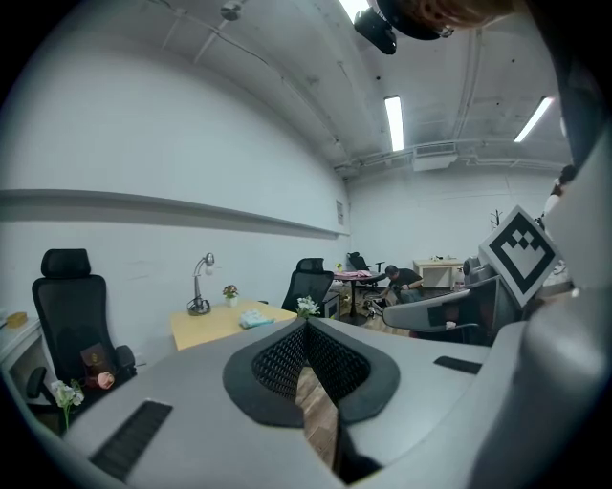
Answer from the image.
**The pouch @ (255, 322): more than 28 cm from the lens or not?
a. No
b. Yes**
b

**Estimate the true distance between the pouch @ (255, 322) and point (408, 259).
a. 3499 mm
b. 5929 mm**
a

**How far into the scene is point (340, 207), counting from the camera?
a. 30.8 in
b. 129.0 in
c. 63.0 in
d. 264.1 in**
b

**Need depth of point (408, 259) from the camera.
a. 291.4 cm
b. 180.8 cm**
a

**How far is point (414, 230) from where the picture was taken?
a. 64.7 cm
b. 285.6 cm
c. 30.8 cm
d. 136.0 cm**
b

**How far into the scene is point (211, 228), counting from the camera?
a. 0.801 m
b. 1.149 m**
b

